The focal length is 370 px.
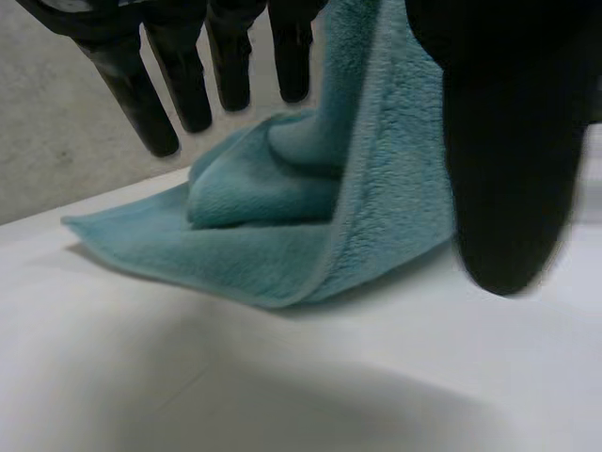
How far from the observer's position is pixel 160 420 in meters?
0.135

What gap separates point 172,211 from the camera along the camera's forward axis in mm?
352

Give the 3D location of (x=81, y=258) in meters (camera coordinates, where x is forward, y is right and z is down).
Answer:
(0.304, -0.183, 0.024)

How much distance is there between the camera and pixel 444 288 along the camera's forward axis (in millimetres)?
197

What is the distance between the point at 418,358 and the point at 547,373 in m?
0.046

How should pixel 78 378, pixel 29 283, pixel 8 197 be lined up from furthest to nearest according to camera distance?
1. pixel 8 197
2. pixel 29 283
3. pixel 78 378

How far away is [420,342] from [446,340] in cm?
1.1

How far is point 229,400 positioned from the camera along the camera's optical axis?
5.54 inches

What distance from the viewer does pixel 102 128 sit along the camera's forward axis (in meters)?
0.632

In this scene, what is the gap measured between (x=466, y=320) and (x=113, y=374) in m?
0.160

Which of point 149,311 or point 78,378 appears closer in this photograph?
point 78,378

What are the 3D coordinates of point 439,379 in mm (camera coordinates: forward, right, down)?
(140, 52, 57)

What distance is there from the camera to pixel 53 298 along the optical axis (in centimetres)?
24.0

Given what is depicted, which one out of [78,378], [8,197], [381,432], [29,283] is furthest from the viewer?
[8,197]

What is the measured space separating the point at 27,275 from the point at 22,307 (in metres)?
0.064

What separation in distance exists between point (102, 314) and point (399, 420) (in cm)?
17.3

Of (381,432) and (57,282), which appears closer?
(381,432)

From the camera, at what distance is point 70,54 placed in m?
0.582

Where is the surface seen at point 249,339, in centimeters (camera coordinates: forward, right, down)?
(17.4, -2.5, 5.2)

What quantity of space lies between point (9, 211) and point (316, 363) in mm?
583

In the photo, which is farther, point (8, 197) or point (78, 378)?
point (8, 197)

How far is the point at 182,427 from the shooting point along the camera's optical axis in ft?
0.432

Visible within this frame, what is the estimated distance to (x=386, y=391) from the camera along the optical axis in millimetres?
137
